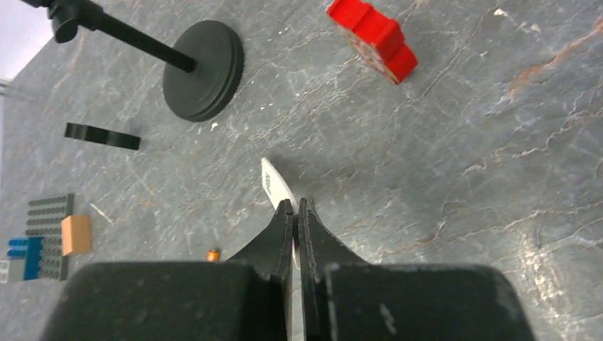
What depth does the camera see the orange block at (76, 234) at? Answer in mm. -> ~417 mm.
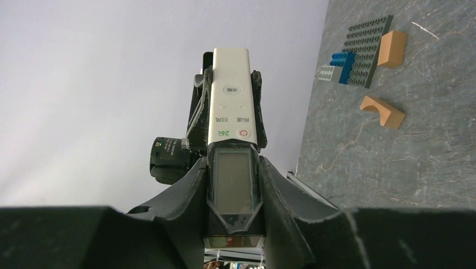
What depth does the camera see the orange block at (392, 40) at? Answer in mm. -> ~376 mm.
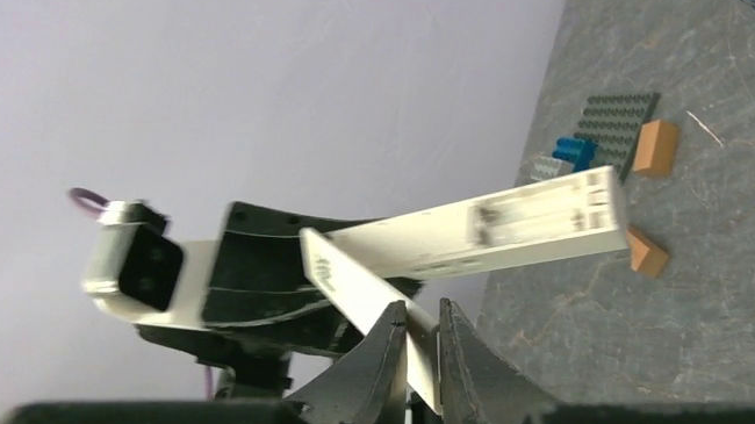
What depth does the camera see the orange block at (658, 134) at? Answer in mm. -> ~488 mm.
